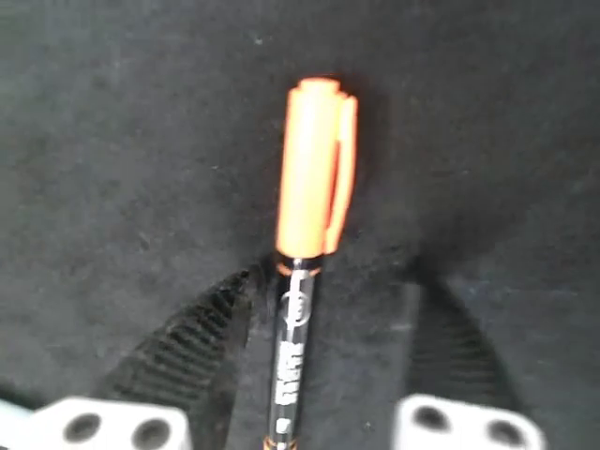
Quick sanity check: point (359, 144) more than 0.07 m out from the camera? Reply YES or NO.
YES.

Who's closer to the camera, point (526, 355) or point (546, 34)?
Point (546, 34).

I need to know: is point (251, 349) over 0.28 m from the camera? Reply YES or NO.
NO.

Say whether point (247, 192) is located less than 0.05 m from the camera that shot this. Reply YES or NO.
NO.

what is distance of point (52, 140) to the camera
Approx. 0.107 m.

